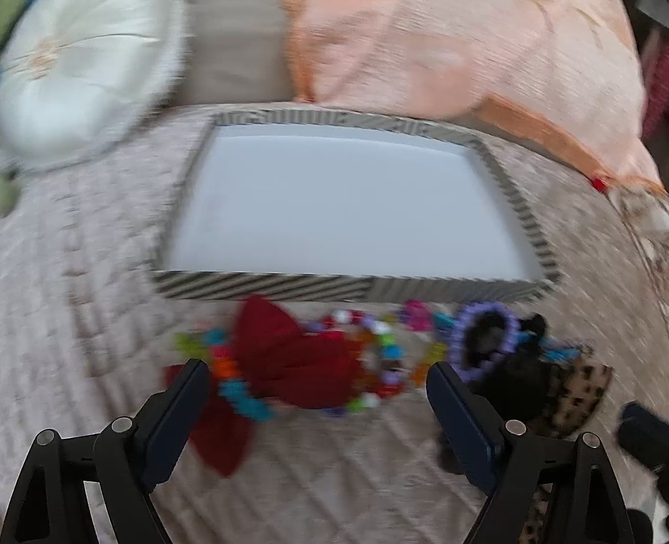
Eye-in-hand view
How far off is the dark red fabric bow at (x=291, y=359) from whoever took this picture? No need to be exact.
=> around 16 cm
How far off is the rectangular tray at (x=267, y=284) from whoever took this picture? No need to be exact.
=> around 19 cm
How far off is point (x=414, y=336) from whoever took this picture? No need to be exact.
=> around 21 cm
